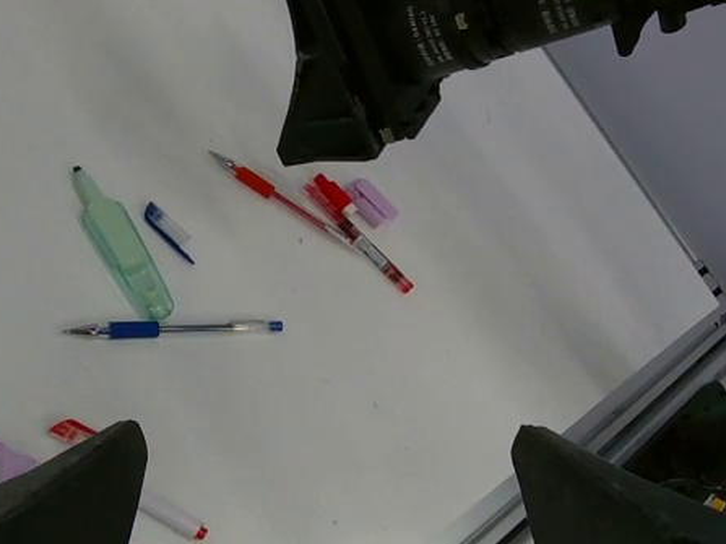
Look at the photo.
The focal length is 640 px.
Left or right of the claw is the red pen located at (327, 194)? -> Left
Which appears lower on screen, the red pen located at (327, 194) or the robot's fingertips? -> The robot's fingertips
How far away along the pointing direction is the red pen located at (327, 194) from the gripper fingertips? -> Roughly 13.1 in
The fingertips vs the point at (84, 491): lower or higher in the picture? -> Higher
